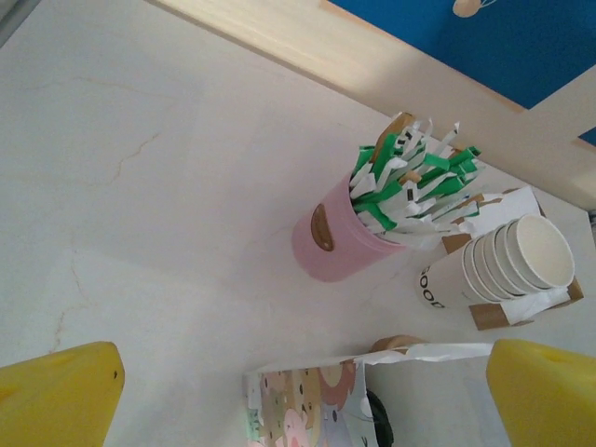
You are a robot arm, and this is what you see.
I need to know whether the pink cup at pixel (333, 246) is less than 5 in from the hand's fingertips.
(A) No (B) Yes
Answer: A
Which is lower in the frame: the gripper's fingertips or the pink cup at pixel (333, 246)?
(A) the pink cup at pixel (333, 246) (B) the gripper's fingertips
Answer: B
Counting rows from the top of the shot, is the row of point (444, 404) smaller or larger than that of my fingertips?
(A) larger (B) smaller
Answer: A
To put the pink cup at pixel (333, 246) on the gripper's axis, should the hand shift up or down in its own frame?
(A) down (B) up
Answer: A
